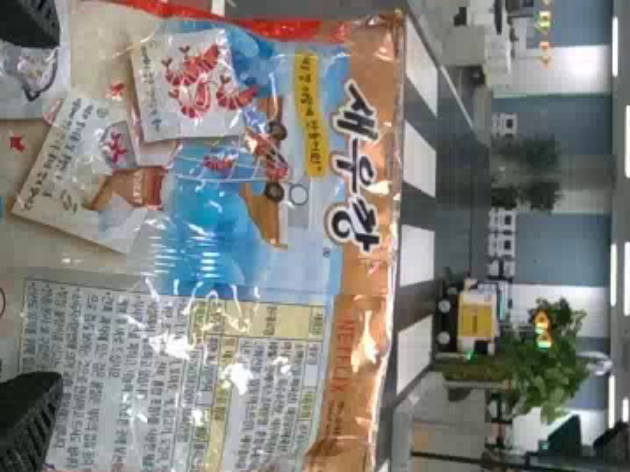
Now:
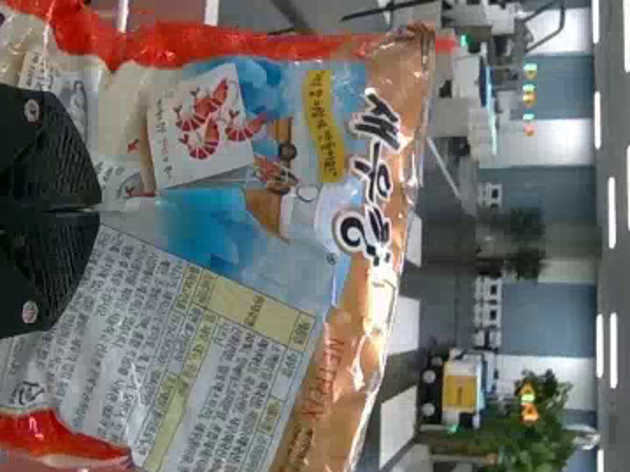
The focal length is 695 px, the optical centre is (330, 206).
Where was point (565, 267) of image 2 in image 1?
[580, 198]
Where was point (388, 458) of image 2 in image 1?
[405, 385]
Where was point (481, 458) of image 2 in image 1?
[496, 384]
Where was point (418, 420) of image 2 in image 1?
[434, 348]
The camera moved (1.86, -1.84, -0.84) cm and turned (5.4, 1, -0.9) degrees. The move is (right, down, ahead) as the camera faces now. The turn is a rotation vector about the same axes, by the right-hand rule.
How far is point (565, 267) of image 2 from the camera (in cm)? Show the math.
In image 1: (580, 198)
Lens distortion: small
Corrected for the turn = (580, 198) rotated by (-5.4, -1, 0.9) degrees = (567, 267)
Parallax in x = 567 − 565 = 2 px, too small to triangulate
Estimated depth ≈ 699.9 cm
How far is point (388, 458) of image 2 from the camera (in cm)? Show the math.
In image 1: (405, 385)
Lens distortion: small
Corrected for the turn = (405, 385) rotated by (-5.4, -1, 0.9) degrees = (391, 458)
Parallax in x = 391 − 388 = 3 px, too small to triangulate
Estimated depth ≈ 545.4 cm
